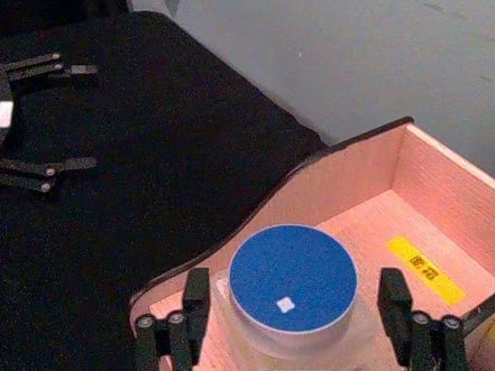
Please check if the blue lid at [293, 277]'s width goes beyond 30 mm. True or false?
True
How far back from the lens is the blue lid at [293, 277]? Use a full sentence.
Measured from the camera, the blue lid at [293, 277] is 17.7 cm away.
